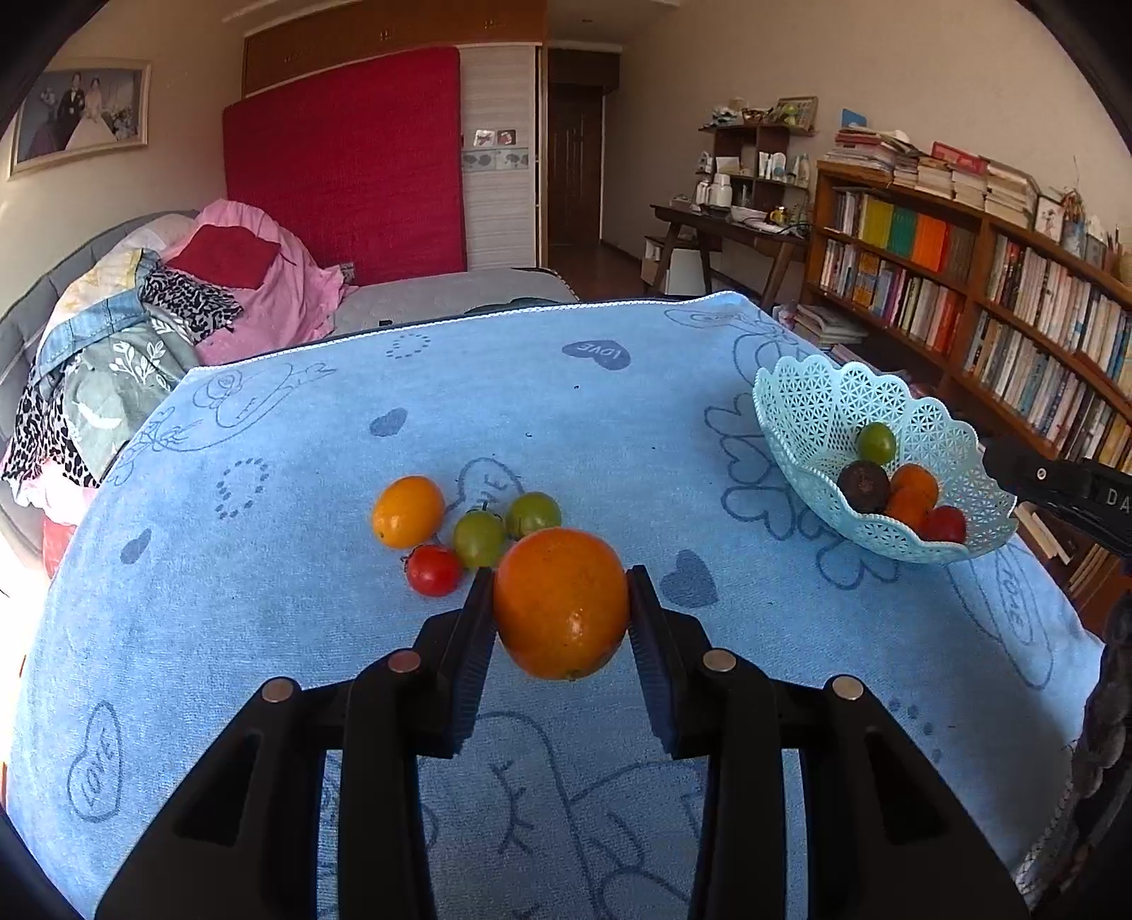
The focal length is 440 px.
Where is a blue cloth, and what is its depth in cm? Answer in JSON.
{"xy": [226, 560], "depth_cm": 20.8}
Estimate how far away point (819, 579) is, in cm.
21.3
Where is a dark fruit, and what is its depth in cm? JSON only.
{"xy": [862, 480], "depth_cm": 22.9}
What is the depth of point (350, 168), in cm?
215.4
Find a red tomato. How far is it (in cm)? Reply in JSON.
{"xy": [434, 570], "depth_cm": 20.1}
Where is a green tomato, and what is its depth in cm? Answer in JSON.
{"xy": [532, 512], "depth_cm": 22.7}
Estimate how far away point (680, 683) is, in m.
0.074
